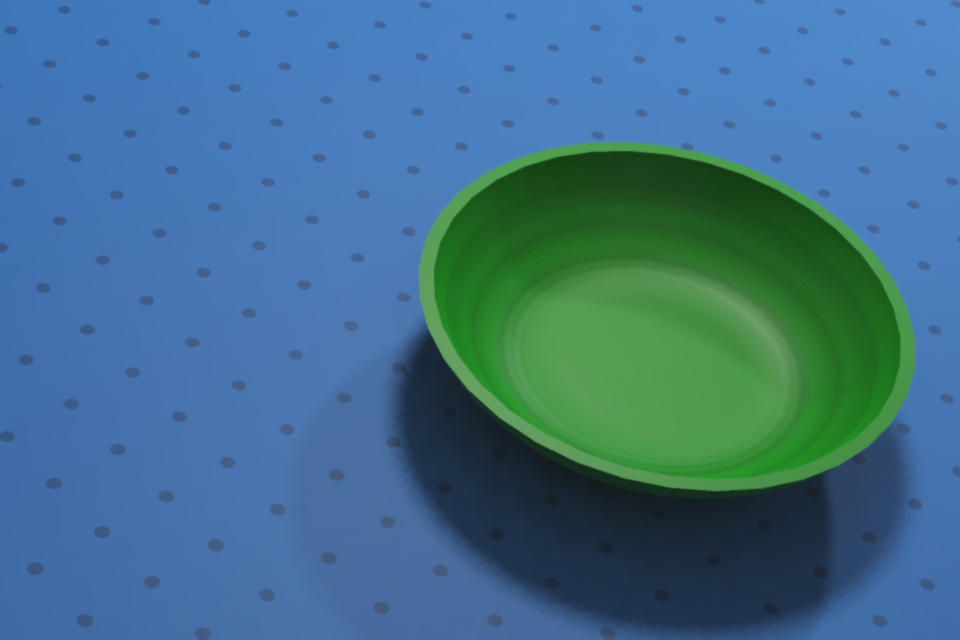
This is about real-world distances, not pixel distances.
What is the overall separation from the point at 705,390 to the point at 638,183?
0.175 ft

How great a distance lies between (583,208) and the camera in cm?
49.9

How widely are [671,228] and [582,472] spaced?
0.086 metres

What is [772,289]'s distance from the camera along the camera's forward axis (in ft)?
1.625

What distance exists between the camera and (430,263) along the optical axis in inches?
18.28

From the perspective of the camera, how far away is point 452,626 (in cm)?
42.5

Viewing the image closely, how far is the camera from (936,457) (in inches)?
18.74

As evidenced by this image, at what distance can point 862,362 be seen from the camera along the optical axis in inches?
18.67

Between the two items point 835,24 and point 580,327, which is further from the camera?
point 835,24

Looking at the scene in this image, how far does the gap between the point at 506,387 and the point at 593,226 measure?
53 mm

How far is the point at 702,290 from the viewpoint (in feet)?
1.630

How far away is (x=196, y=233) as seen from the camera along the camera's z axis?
0.493 metres

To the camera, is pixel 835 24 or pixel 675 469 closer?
pixel 675 469

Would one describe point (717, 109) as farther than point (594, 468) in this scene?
Yes

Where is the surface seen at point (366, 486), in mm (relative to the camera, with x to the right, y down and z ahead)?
(-22, 32, 447)

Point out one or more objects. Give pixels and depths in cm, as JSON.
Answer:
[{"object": "bowl", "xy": [666, 319], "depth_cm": 48.9}]

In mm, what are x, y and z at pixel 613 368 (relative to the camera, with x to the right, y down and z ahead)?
(27, 10, 475)

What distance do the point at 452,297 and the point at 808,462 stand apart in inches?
3.12
